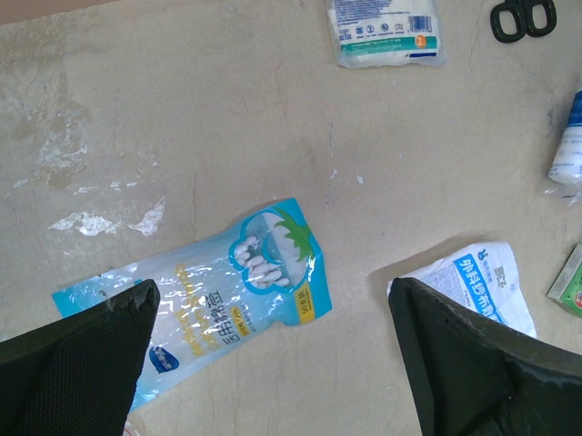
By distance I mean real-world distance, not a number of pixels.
Q: Judging from the image, how far is the spot at pixel (439,151) from the spot at pixel (138,72)?
A: 232mm
Q: Judging from the image, how far is the spot at pixel (478,277) from the spot at pixel (467,283)?
A: 11mm
Q: Judging from the image, how far is the spot at pixel (304,126) from the spot at pixel (88,343)?
A: 223mm
